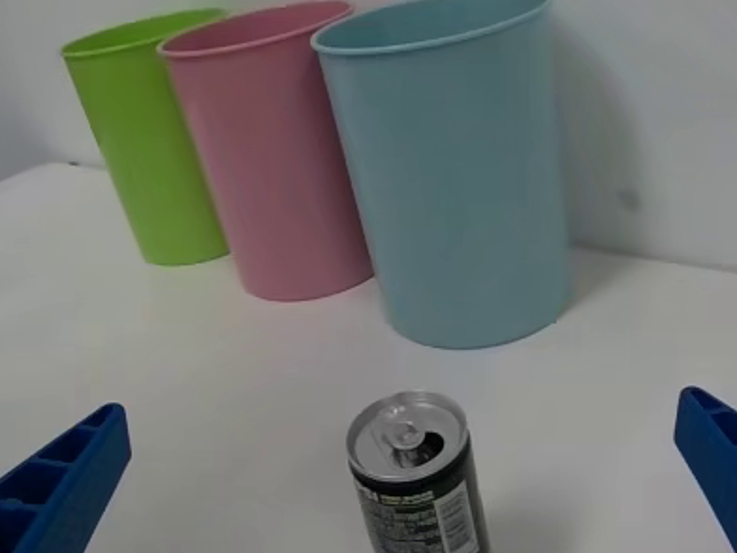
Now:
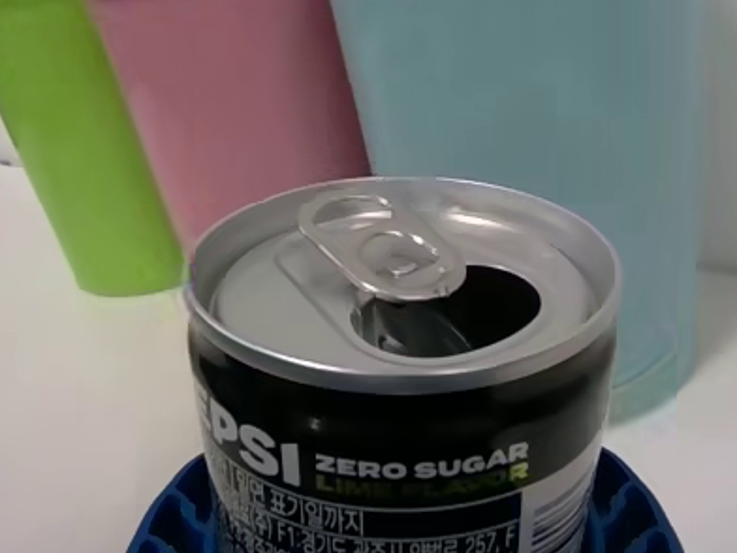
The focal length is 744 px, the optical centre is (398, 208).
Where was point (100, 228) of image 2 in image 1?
[162, 215]
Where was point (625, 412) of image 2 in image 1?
[510, 336]
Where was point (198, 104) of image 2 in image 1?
[236, 131]
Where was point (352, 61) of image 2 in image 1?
[333, 109]
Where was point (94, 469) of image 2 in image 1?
[164, 373]
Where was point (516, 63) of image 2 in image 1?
[424, 115]
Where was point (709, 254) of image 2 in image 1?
[592, 238]
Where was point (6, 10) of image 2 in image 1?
[103, 60]
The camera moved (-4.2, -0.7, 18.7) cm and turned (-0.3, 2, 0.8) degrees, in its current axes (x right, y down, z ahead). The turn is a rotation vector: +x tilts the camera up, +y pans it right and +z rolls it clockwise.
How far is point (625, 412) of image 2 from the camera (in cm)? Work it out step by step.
In image 1: (510, 336)
Lens distortion: small
With the camera's turn undone = (510, 336) rotated by (0.3, -2, -0.8) degrees = (485, 330)
Parallax in x = 485 - 625 = -140 px
Pixels from centre = 485 - 398 = 87 px
Depth = (focal length × move right - pixels from centre × move ahead) / parallax = (744 × (-4.2) - 87 × 18.7) / (-140) = (-3124.8 - 1626.9) / (-140) = -4751.7 / (-140) = 33.9 cm
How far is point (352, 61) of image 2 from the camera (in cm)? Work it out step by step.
In image 1: (333, 109)
Lens distortion: small
With the camera's turn undone = (333, 109) rotated by (0.3, -2, -0.8) degrees = (305, 106)
Parallax in x = 305 - 352 = -47 px
Pixels from centre = 305 - 398 = -93 px
Depth = (focal length × move right - pixels from centre × move ahead) / parallax = (744 × (-4.2) - (-93) × 18.7) / (-47) = (-3124.8 - (-1739.1)) / (-47) = -1385.7 / (-47) = 29.5 cm
